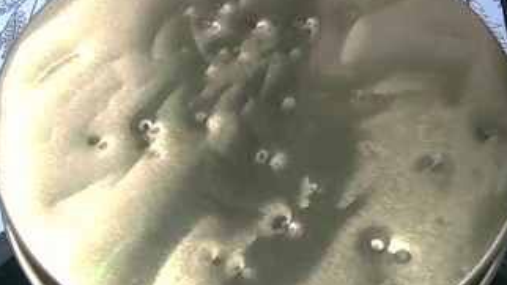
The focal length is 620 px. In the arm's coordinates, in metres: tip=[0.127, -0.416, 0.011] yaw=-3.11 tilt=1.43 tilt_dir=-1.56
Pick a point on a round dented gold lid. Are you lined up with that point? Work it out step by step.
Round dented gold lid: pixel (262, 133)
Where the gripper would land, going straight down: (252, 220)
Gap right in the picture ≈ -0.003 m
Gap up in the picture ≈ -0.014 m (measured in the arm's xy plane; from this camera angle, the point appears above the landing spot)
Picture right, in the arm's axes = (cos(yaw), sin(yaw)) = (cos(-3.11), sin(-3.11)) = (-1.000, -0.032)
Picture up, in the arm's axes = (-sin(yaw), cos(yaw)) = (0.032, -1.000)
Move = gap right × picture right + gap up × picture up = -0.003 × (-1.000, -0.032) + (-0.014) × (0.032, -1.000) = (0.003, 0.014) m
Target = tip + move = (0.127, -0.416) + (0.003, 0.014) = (0.130, -0.402) m
Distance to move = √(0.003² + 0.014²) = 0.014 m
Lined up (within 0.02 m)? 0.014 < 0.02, so yes
